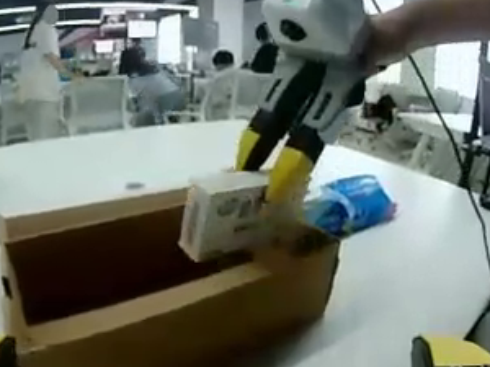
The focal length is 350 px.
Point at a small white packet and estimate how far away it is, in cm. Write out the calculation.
Position in the image: (224, 214)
Opposite edges: (222, 254), (224, 171)
Size in pixels = sqrt((224 - 222)**2 + (254 - 171)**2) = 83 px
Actual size ~ 6.6 cm
Depth = focal length * actual size / size in pixels = 350 * 6.6 / 83 = 27.8 cm
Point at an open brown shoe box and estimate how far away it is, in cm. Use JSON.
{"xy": [164, 289], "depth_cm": 38.2}
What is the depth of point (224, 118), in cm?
306.5
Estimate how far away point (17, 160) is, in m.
0.87
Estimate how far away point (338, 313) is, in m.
0.34
